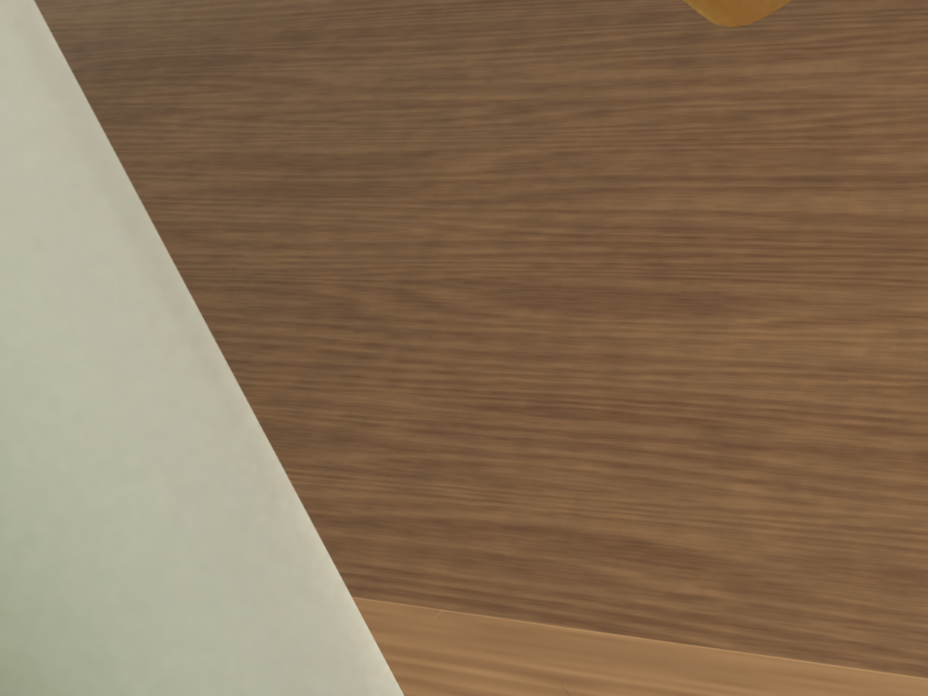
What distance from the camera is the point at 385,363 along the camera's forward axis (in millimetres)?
2182

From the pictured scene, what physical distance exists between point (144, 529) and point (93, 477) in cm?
1.2

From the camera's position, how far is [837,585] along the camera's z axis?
1692mm

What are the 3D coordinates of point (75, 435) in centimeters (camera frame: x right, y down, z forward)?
(-4.7, 1.0, 19.6)

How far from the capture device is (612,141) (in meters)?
2.396

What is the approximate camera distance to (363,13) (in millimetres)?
2923

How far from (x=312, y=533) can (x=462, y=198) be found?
2.170m

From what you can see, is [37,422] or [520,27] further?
[520,27]

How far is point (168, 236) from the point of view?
2577mm

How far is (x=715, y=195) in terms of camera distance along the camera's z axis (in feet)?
7.317

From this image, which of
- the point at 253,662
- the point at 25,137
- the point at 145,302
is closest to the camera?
the point at 25,137

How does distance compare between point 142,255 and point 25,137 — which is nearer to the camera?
point 25,137

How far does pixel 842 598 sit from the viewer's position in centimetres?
167.8

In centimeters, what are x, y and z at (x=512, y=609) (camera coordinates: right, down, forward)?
(5.3, 28.8, 180.2)

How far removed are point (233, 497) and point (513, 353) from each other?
6.224 feet

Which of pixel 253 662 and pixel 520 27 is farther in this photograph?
pixel 520 27

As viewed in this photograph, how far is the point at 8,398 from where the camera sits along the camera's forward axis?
187mm

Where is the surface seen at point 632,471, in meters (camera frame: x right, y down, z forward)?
(0.195, 0.143, 1.899)

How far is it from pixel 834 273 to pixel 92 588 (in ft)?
6.268

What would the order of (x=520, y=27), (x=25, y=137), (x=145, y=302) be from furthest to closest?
(x=520, y=27), (x=145, y=302), (x=25, y=137)

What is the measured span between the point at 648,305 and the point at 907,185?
374 millimetres

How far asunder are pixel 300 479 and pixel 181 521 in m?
1.866

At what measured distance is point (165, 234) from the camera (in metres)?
2.584
